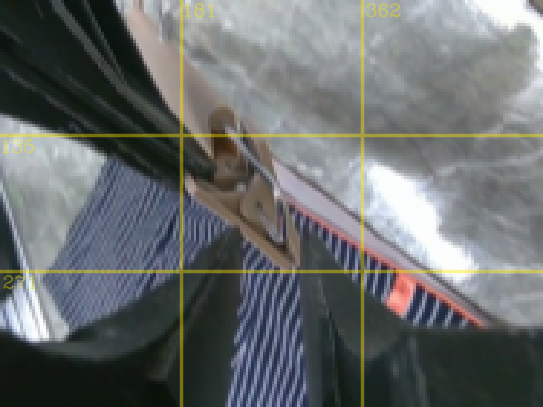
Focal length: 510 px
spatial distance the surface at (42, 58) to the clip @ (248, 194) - 0.07 meters
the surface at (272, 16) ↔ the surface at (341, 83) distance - 0.07 meters
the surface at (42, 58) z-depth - 0.12 meters
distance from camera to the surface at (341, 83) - 0.27 meters
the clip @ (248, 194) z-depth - 0.16 meters
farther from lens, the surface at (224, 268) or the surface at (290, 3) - The surface at (290, 3)
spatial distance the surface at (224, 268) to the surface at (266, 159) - 0.05 meters
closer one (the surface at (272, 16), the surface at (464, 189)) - The surface at (464, 189)
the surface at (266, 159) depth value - 0.16 meters
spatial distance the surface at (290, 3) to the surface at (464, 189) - 0.15 meters
